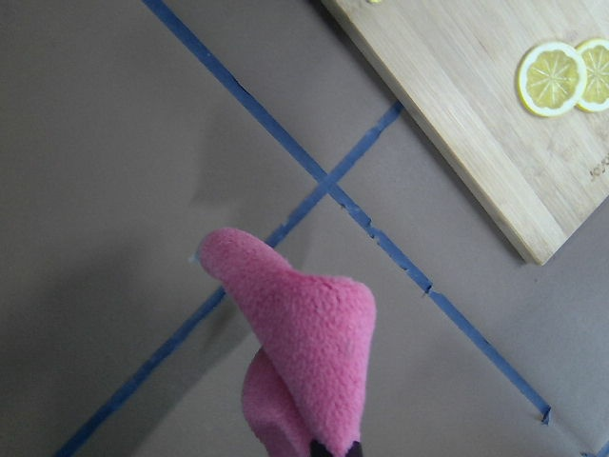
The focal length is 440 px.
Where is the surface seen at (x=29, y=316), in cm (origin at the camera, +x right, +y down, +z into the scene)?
(-18.9, 5.9, 30.3)

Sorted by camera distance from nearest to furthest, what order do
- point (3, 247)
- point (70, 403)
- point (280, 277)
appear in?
point (280, 277)
point (3, 247)
point (70, 403)

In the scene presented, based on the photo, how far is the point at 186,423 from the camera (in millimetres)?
335

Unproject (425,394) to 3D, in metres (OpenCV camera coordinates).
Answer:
(0.104, 0.140, 0.379)

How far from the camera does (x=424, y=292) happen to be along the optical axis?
0.367m

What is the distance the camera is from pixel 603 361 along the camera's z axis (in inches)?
16.50

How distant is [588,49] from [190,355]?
0.399 m

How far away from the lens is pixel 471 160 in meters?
0.348

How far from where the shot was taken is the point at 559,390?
41.1cm

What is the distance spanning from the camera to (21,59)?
0.931 feet

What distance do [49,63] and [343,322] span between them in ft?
0.878

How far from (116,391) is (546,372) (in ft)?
1.209

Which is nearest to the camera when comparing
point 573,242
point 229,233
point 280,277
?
point 280,277

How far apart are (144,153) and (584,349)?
16.58 inches

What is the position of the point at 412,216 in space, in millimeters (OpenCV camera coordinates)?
(87, -12, 357)

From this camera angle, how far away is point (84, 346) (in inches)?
12.33

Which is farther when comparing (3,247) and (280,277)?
(3,247)

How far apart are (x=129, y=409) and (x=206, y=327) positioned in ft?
0.268

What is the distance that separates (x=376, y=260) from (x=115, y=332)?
202 millimetres

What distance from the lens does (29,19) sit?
0.926 ft

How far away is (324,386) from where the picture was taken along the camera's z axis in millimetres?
138

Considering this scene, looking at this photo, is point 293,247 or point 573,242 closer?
point 293,247

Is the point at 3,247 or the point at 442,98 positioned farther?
the point at 442,98
